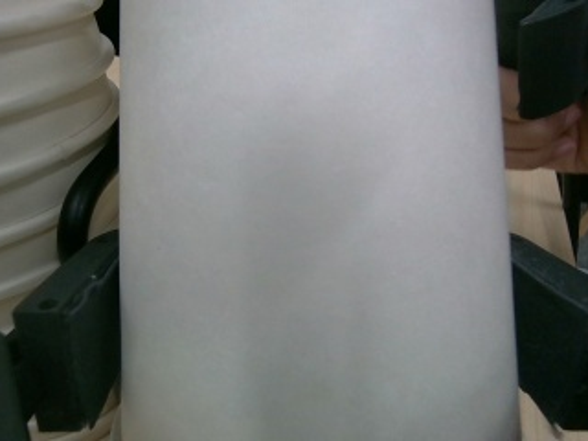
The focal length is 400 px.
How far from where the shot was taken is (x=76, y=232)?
0.286 ft

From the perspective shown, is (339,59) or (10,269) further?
(10,269)

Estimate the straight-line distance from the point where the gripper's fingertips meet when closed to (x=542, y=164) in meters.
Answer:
0.153

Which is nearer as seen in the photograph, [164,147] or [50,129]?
[164,147]

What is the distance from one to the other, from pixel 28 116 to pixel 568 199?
0.365 meters

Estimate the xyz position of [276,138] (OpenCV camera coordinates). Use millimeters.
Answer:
(-3, -11, 56)

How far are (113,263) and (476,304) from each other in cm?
6.4

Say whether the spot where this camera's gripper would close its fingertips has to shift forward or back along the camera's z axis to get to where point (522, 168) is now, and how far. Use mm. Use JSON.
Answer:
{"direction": "forward", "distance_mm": 87}

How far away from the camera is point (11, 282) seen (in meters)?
0.088

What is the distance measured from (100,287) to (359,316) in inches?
1.76

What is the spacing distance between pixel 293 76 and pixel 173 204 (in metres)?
0.026

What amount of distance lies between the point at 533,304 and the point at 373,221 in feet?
0.102

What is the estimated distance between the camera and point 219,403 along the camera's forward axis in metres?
0.060

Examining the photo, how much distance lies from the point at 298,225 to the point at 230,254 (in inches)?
0.44

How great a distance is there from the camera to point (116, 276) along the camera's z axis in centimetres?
7.3

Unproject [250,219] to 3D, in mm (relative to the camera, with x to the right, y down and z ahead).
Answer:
(-6, 0, 58)

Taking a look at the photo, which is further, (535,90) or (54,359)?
(535,90)

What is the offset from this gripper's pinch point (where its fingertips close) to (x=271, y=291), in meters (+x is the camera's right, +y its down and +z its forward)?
(-0.005, 0.003, -0.056)

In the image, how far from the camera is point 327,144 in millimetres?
56

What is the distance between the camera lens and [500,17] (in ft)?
0.534

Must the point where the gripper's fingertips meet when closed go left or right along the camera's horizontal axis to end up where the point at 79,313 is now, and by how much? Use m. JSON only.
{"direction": "left", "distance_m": 0.036}

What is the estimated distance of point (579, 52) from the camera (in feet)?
0.300

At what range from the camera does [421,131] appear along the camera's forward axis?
0.191 feet

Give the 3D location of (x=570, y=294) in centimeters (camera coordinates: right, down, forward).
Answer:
(4.0, 1.1, 6.1)

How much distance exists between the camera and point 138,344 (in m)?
0.066
